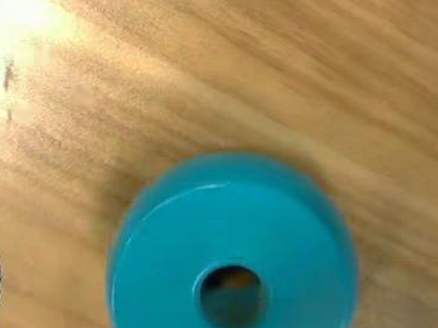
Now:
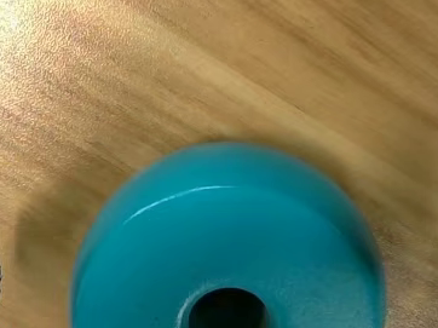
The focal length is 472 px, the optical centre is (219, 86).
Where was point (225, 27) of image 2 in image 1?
[217, 62]
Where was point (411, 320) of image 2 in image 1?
[388, 294]
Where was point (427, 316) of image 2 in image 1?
[399, 289]
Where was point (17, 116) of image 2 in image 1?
[59, 141]
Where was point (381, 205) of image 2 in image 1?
[352, 197]
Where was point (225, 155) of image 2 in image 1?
[222, 162]
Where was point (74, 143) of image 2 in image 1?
[103, 160]
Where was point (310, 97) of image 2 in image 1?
[288, 113]
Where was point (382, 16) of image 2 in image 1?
[340, 47]
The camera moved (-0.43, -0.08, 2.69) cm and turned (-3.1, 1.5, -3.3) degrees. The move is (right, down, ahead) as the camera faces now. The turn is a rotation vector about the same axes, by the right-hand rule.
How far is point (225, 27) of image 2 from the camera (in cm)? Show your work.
In image 1: (217, 62)
Lens distortion: small
Without the rotation = (217, 62) rotated by (3.1, -1.5, 3.3) degrees = (207, 36)
Disparity in x = 207 − 225 = -18 px
Pixels from centre = 207 − 219 = -12 px
Depth = (focal length × move right − pixels from centre × move ahead) ÷ disparity = (472 × (-0.43) − (-12) × 2.69) ÷ (-18) = (-202.96 − (-32.28)) ÷ (-18) = -170.68 ÷ (-18) = 9.5 cm
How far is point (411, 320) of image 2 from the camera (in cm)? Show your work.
In image 1: (388, 294)
Lens distortion: small
Without the rotation = (388, 294) rotated by (3.1, -1.5, 3.3) degrees = (360, 271)
Disparity in x = 360 − 411 = -51 px
Pixels from centre = 360 − 219 = 141 px
Depth = (focal length × move right − pixels from centre × move ahead) ÷ disparity = (472 × (-0.43) − 141 × 2.69) ÷ (-51) = (-202.96 − 379.29) ÷ (-51) = -582.25 ÷ (-51) = 11.4 cm
